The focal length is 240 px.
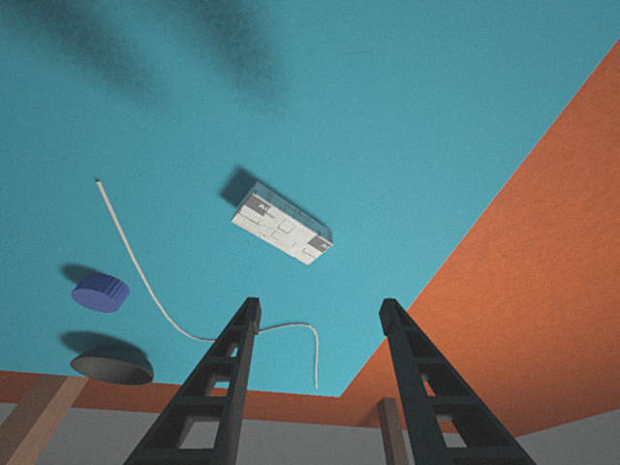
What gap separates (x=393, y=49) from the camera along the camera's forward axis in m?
0.153

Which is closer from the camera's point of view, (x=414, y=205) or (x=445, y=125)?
(x=445, y=125)

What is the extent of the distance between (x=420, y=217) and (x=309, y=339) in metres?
0.282

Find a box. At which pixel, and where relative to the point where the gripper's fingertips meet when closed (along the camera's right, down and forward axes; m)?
[282,224], offset (-0.032, -0.050, 0.079)

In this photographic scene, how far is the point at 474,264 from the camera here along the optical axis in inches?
55.08

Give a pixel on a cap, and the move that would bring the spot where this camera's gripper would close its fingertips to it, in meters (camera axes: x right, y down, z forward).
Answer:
(101, 293), offset (-0.258, 0.030, 0.150)

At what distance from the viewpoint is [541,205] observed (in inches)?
44.37

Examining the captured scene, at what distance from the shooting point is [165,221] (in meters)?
0.248

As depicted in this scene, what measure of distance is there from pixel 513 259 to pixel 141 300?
171.7cm

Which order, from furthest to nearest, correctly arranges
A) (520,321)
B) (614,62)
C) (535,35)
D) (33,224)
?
(520,321), (614,62), (33,224), (535,35)

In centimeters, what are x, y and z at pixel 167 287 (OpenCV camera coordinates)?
(-19.0, 7.3, 32.2)

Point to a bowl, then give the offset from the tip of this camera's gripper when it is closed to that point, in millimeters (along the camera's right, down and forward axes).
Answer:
(113, 367), offset (-394, 224, 336)

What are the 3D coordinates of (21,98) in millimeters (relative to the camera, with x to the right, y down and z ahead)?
(-209, -97, 176)

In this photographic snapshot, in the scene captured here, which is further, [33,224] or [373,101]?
[33,224]

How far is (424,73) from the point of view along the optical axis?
0.527ft

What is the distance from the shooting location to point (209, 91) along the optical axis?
17.0 centimetres

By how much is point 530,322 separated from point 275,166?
2.396m

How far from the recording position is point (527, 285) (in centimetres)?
150.8

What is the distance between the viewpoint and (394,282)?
30.4cm

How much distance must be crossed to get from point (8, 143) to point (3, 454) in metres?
2.035
